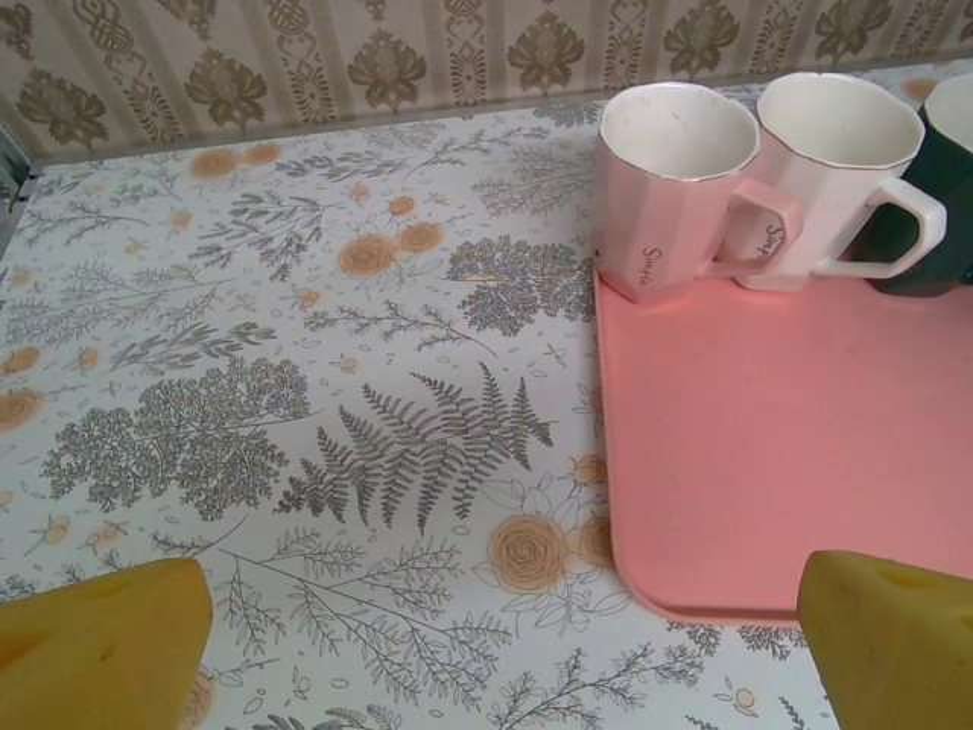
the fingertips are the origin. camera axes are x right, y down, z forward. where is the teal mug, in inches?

(9.0, -5.3, 8.2)

